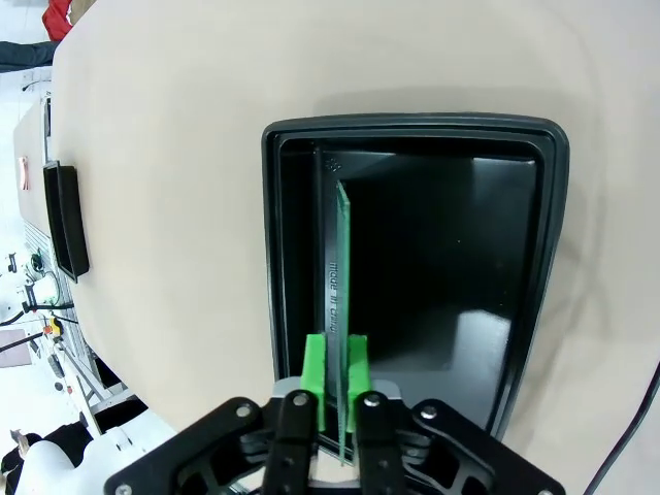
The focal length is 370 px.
farther item, pixel (637, 225) vs pixel (392, 80) ... pixel (392, 80)
camera distance difference pixel (18, 278) vs pixel (499, 105) ... 163.9 cm
pixel (603, 455) z distance from camera ... 13.6 cm
pixel (203, 464) depth from viewpoint ... 8.1 cm
